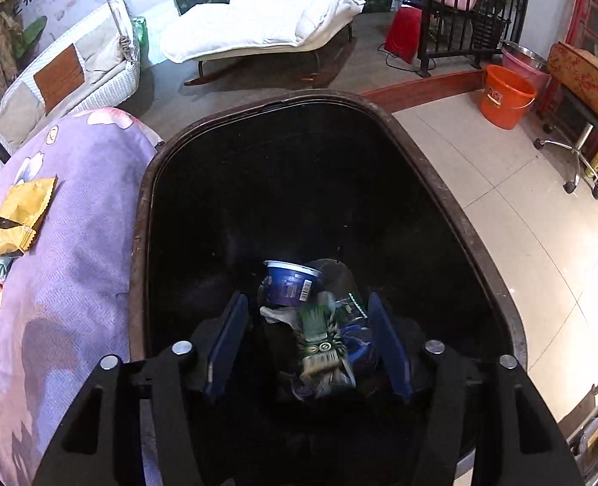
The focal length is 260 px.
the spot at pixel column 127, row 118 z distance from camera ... 24 cm
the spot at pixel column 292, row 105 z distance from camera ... 22 cm
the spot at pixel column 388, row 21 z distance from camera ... 147 cm
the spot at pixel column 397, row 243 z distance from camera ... 22 cm
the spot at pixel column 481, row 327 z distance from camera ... 12 cm
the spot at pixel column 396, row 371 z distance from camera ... 8 cm
